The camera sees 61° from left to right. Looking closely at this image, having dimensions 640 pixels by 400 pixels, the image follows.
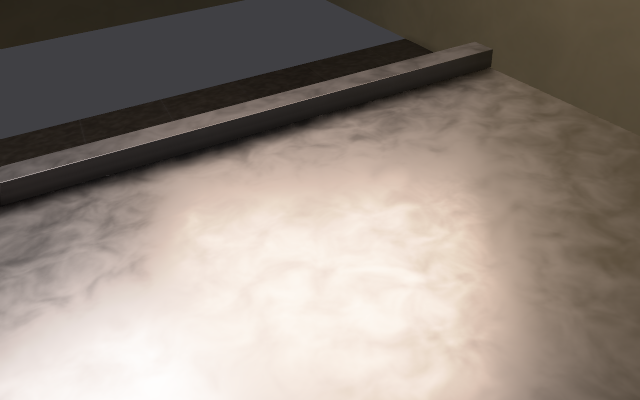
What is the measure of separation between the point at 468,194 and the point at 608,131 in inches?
12.24

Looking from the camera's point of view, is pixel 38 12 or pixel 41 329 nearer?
pixel 41 329

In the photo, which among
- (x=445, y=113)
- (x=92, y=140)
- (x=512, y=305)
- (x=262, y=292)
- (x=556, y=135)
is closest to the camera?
(x=512, y=305)

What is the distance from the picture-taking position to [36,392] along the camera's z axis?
1.879ft

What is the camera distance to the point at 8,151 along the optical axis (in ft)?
9.03

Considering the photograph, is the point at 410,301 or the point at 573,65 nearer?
the point at 410,301

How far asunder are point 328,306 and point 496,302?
192mm

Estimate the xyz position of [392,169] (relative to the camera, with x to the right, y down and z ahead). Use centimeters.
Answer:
(11.6, -4.9, 87.6)

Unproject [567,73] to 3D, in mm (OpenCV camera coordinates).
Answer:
(1138, -582, 2519)

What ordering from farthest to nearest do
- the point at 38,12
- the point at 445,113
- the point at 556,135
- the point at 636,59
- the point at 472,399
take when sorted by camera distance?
the point at 38,12
the point at 636,59
the point at 445,113
the point at 556,135
the point at 472,399

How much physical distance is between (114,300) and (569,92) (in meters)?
2.42

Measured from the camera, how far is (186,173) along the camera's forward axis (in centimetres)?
91.5

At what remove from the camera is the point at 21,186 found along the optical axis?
0.87 meters

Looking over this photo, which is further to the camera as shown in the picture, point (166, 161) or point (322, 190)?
point (166, 161)

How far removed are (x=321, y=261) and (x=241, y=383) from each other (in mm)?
199

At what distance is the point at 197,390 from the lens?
55.9cm

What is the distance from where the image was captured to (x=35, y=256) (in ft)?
2.50

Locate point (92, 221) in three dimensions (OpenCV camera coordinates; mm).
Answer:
(-341, 32, 821)

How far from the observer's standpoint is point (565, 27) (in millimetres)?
2451

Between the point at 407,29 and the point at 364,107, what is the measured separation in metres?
2.75

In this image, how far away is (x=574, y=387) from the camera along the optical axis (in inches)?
20.81

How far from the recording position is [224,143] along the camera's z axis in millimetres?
991

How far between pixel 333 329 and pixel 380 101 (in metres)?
0.59
